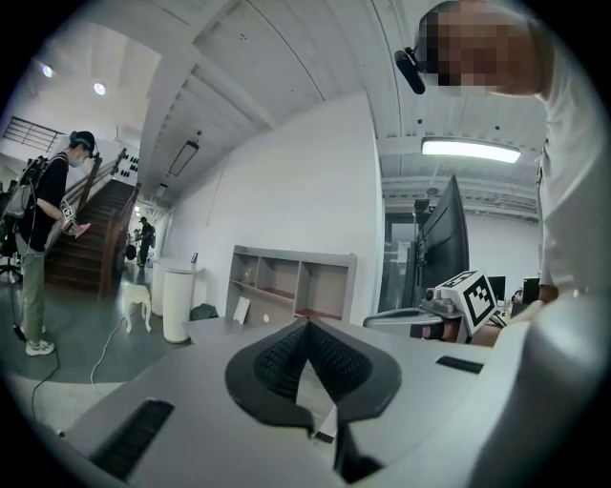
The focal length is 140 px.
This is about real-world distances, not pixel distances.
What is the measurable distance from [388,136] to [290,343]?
2.227 m

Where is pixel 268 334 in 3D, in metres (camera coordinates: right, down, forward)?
(-0.025, 0.062, 0.086)

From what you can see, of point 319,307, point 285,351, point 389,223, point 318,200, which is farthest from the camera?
point 389,223

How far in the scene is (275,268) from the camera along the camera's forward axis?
987 mm

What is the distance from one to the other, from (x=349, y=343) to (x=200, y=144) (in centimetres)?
303.0

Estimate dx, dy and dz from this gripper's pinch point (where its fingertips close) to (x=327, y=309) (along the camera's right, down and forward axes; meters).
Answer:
(0.117, 0.315, 0.643)

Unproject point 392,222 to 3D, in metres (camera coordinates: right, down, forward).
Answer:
(2.007, -0.486, 2.985)

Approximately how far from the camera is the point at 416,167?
1747mm

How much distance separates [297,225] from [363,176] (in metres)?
0.522

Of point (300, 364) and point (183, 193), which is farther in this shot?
point (183, 193)

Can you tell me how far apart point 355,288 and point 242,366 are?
73.4 centimetres

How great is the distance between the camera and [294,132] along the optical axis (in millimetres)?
1212

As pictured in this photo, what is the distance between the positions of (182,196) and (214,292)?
349.0 cm

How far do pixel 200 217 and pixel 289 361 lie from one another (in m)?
2.529

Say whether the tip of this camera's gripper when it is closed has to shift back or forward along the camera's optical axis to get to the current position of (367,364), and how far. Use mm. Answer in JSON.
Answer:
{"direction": "back", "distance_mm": 60}

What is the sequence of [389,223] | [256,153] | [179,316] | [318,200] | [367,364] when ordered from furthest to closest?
[389,223], [256,153], [179,316], [318,200], [367,364]

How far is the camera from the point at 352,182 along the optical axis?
81.5 cm

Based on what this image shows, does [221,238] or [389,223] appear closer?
[221,238]

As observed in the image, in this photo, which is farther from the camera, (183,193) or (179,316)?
(183,193)

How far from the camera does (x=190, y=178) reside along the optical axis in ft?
9.158

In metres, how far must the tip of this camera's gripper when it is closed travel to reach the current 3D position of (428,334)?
0.162

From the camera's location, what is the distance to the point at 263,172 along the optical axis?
1.296 m

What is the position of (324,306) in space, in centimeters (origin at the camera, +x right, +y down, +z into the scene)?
(10.4, 35.6, 76.5)

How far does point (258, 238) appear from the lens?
1.136 m

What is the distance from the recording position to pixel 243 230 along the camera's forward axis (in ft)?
4.147

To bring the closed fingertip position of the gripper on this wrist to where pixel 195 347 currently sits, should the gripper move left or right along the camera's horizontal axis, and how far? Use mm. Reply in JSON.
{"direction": "left", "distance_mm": 66}

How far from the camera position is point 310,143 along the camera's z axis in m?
1.060
